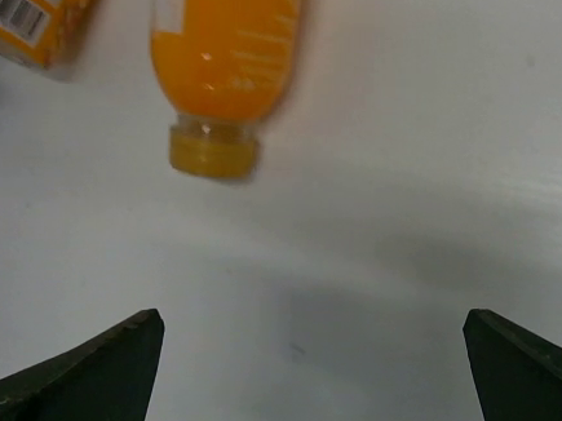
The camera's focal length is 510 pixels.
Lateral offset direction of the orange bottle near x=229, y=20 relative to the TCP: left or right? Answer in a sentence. I'm going with left.
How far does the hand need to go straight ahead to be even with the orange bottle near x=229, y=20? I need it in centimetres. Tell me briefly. 11.5 centimeters from the fingertips.
